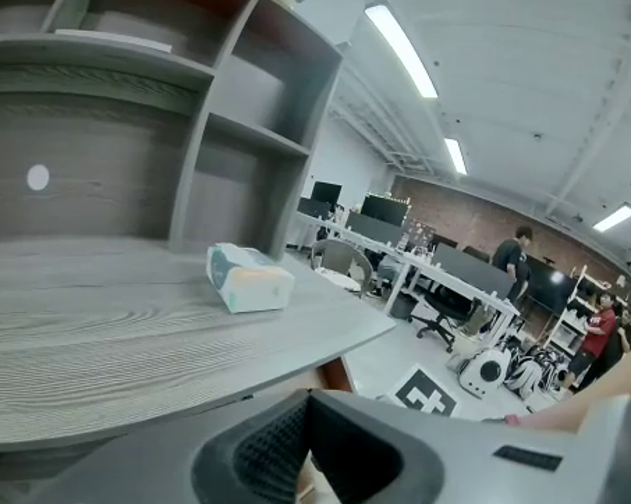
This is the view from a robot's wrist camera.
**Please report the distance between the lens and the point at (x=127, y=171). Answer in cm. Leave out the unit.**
33.5

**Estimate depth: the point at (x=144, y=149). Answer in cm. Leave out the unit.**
34.4

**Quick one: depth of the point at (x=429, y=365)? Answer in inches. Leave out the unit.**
64.2

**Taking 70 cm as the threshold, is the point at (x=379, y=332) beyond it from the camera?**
Nope

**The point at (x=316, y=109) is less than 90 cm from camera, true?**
Yep

